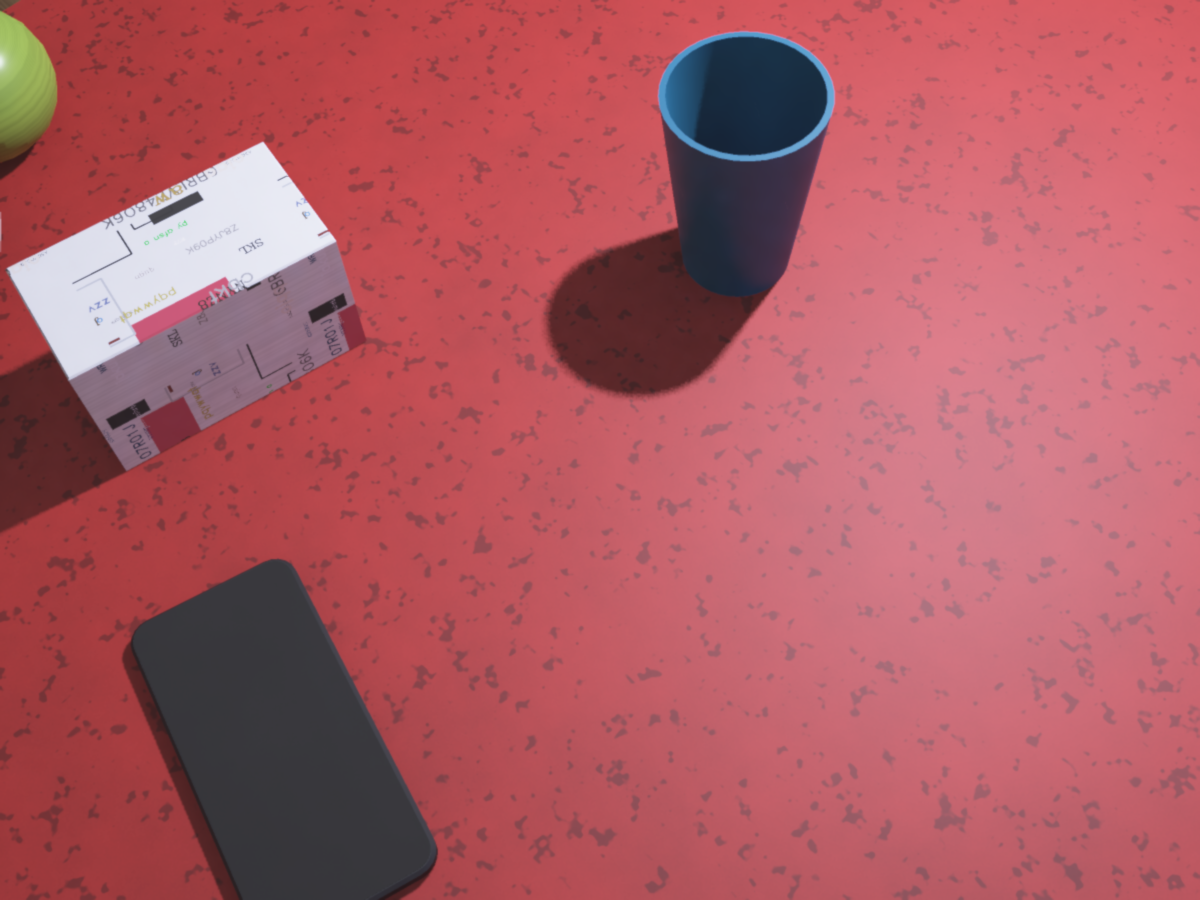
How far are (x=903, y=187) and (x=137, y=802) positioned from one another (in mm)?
466

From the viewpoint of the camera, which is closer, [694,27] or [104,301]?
[104,301]

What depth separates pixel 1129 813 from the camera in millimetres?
576

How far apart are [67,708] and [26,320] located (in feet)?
0.69

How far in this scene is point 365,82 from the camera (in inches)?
31.33

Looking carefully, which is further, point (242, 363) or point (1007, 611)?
point (242, 363)

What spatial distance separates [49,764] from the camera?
604 millimetres

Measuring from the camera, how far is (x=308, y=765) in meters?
0.59

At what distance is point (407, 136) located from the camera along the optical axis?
77.5cm

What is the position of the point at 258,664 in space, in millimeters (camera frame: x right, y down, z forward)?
(-144, 90, 615)

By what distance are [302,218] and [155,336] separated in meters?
0.08

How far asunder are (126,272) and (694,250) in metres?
0.26

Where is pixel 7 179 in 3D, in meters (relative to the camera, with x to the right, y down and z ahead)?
(-0.313, -0.143, 0.770)

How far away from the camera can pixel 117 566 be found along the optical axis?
650 millimetres

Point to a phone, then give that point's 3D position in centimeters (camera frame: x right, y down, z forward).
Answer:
(281, 744), at (-13.0, 12.0, 59.6)

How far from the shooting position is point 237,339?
652mm

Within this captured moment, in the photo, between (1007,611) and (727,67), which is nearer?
(1007,611)

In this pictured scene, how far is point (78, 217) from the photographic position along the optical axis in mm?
755

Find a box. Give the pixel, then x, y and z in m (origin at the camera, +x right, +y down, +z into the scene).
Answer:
(192, 303), at (-0.175, -0.063, 0.626)
